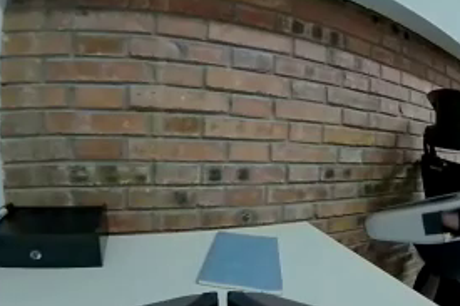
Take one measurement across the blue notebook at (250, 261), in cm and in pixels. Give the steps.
Real size ≈ 15.3 cm
Opposite edges: (207, 257), (280, 265)
Size in pixels = √((280 − 207)² + (265 − 257)²) = 73 px
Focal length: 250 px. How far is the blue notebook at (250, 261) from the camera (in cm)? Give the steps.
Depth = focal length × real size / size in pixels = 250 × 15.3 / 73 = 52.4 cm
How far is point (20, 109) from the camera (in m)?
0.47
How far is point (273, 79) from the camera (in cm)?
63.7
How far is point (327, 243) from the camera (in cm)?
60.0
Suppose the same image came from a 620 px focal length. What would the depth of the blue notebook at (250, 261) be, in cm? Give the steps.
Depth = focal length × real size / size in pixels = 620 × 15.3 / 73 = 129.9 cm
